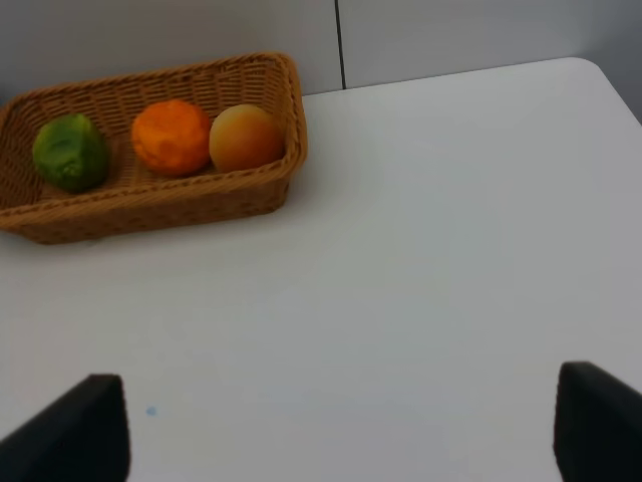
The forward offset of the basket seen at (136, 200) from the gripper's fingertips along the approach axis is 36.7 centimetres.
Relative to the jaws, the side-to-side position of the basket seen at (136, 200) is 15.1 centimetres left.
